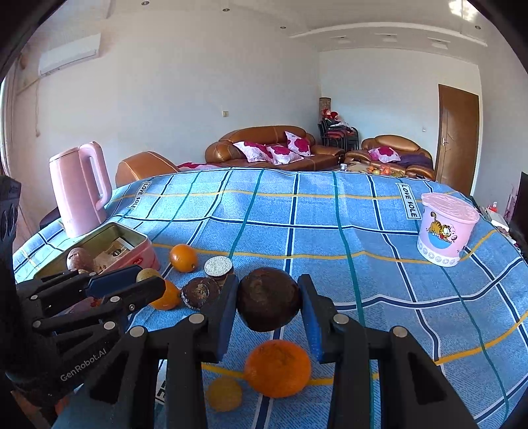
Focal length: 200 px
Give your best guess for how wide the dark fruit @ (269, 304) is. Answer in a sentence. My estimate is 0.035 m.
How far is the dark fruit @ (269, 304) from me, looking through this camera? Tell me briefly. Looks like 0.097 m.
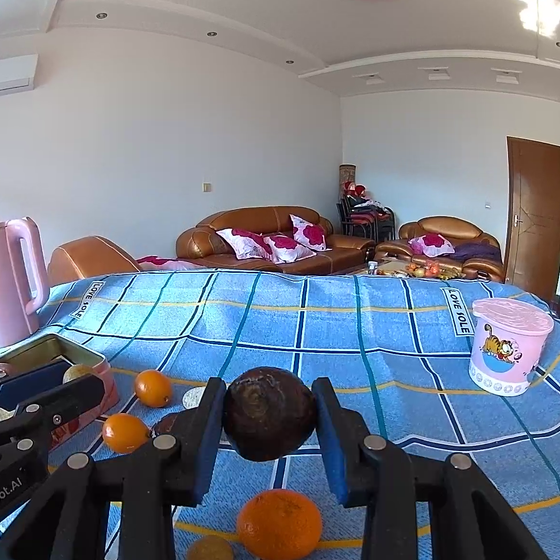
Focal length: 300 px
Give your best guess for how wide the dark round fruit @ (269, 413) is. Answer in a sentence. My estimate is 0.035 m.
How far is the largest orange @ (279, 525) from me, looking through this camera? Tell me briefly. Looks like 0.121 m.
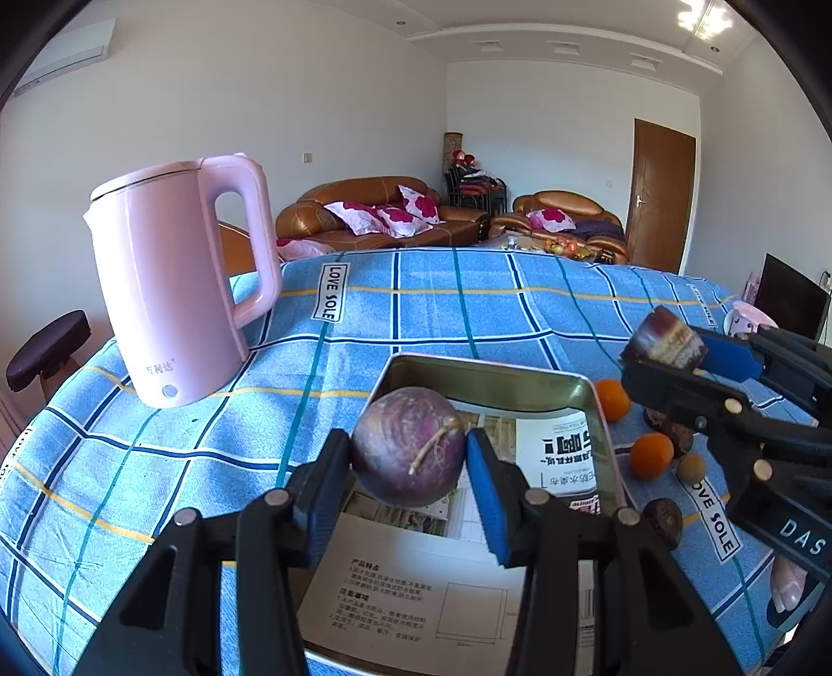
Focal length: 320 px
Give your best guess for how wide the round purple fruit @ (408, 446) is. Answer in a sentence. My estimate is 0.040 m.
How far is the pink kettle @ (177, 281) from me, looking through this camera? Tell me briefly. Looks like 0.214 m.
